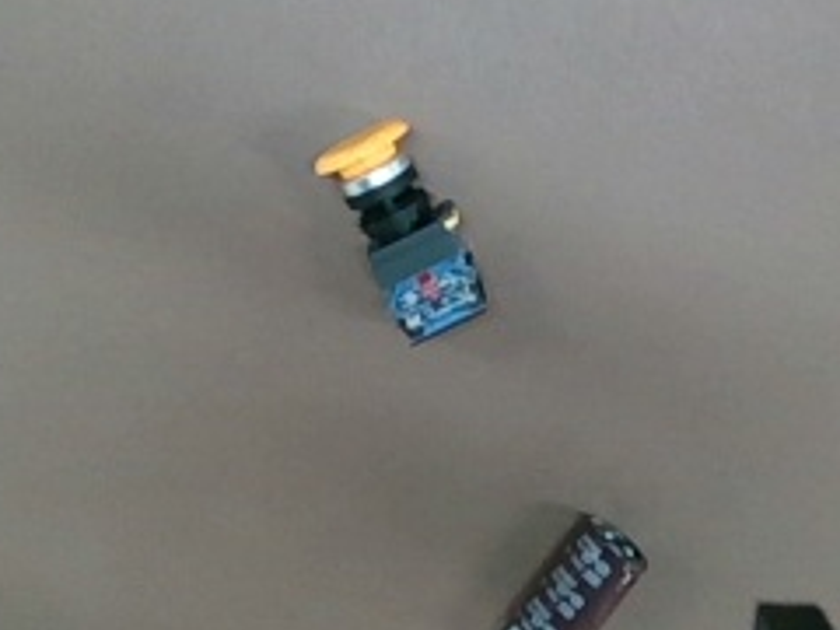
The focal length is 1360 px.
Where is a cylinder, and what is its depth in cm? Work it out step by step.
Position in the image: (575, 600)
Edges: (536, 573), (603, 624)
Span in the image = √((603 - 536)² + (624 - 573)²) = 84 px
Real span ≈ 3.2 cm
Distance from the camera = focal length · real span / span in the image = 1360 · 3.2 / 84 = 51.8 cm
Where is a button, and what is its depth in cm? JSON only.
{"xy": [400, 215], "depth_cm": 50.9}
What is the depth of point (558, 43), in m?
0.528
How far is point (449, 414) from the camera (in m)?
0.541
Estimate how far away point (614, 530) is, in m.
0.539
